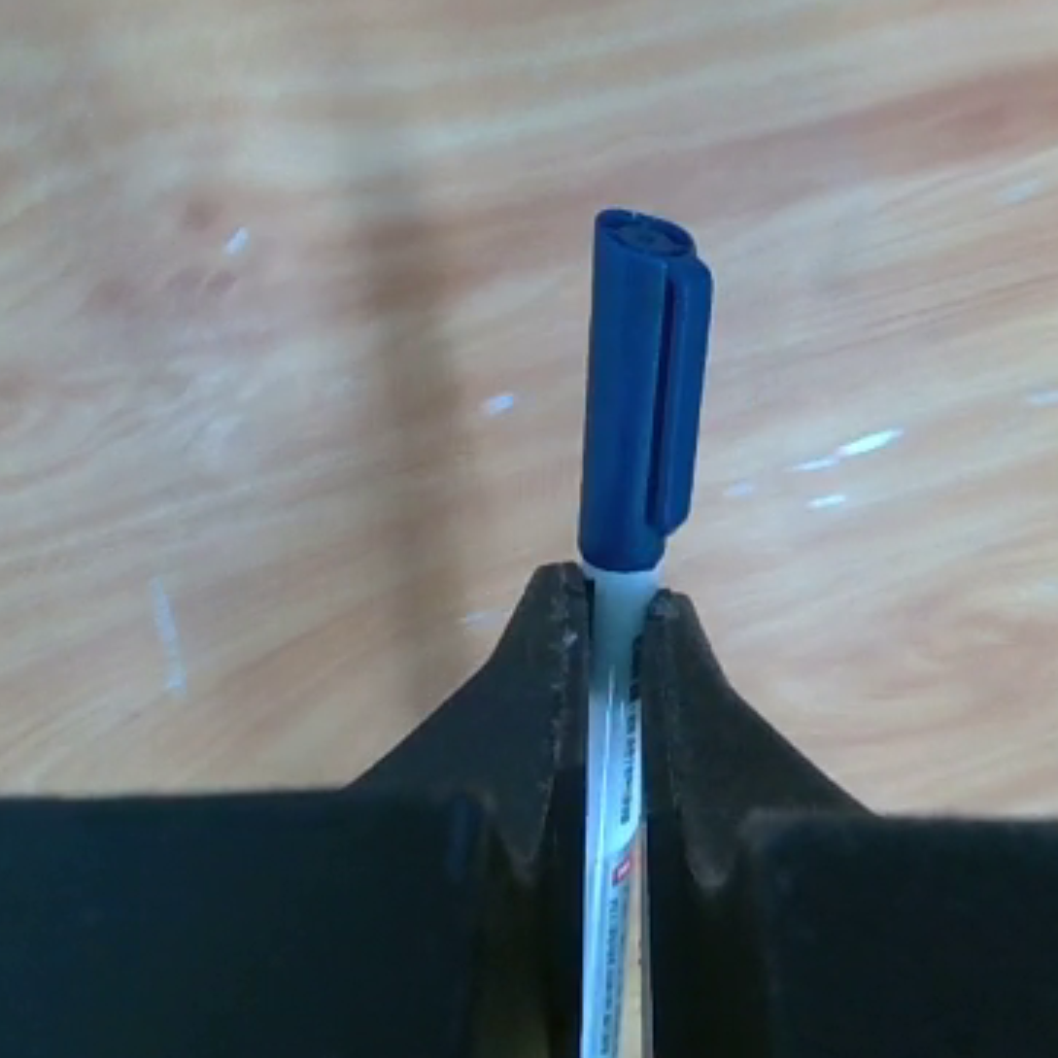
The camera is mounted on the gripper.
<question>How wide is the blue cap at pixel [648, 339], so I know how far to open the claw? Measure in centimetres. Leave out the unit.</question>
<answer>1.3</answer>
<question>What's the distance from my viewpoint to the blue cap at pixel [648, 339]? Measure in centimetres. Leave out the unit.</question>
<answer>12.5</answer>
